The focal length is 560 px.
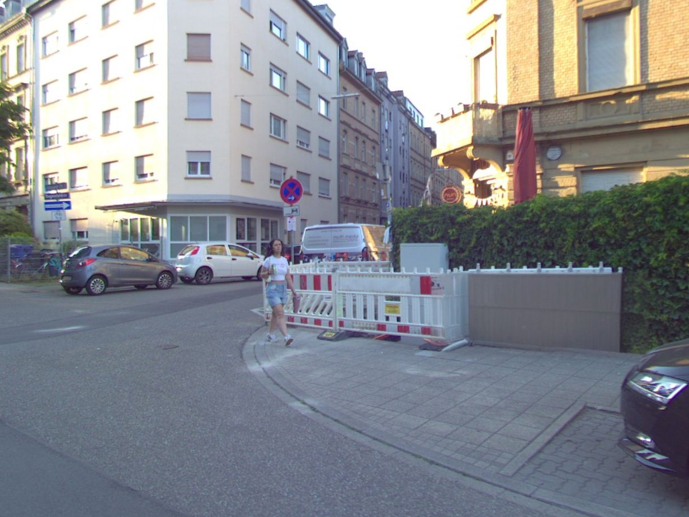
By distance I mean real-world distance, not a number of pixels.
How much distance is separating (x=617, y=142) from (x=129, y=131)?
23.4 m

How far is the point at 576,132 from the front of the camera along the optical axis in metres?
14.3

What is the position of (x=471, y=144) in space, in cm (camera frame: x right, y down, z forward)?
(354, -310, 1541)

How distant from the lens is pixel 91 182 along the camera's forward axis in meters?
31.1

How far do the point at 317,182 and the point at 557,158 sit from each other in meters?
24.1

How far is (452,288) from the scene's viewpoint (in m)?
7.63

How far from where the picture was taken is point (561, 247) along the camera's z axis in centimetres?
792

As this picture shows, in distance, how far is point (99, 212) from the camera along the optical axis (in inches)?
1133

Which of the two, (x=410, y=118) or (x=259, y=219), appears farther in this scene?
(x=410, y=118)

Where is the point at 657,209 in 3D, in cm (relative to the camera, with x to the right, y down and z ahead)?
(403, -61, 716)

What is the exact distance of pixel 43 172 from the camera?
115 ft

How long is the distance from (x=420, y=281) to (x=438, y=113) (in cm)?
1031

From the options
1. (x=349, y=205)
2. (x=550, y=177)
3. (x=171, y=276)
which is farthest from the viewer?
(x=349, y=205)

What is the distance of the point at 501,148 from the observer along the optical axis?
15.8m

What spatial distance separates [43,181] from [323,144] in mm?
18424

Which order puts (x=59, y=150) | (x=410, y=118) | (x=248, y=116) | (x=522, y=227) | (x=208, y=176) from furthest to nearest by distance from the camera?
(x=410, y=118) → (x=59, y=150) → (x=248, y=116) → (x=208, y=176) → (x=522, y=227)

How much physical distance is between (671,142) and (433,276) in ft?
29.2

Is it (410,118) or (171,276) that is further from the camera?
(410,118)

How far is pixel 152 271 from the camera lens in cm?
1774

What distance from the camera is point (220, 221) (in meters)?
26.8

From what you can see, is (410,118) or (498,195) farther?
(410,118)

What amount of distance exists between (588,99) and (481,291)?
918 cm

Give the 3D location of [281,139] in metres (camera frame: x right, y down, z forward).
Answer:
(-3.71, -6.79, 32.48)
